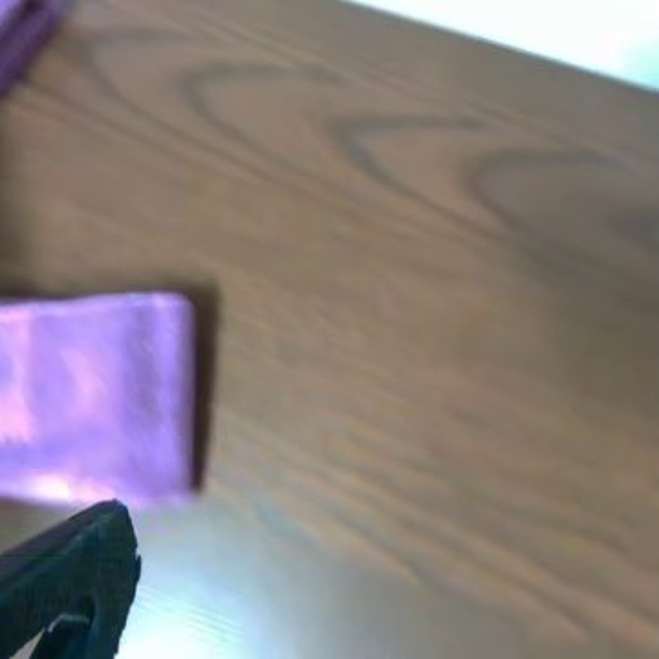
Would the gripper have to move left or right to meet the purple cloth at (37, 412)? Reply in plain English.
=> The purple cloth is positioned to the gripper's left.
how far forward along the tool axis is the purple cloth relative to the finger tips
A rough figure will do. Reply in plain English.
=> The remaining forward travel before the fingers are even with the purple cloth is 7 inches.
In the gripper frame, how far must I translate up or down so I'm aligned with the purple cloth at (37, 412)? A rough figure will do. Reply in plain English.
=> In the tool frame, the vertical correction needed to align with the purple cloth at (37, 412) is 4 inches down.
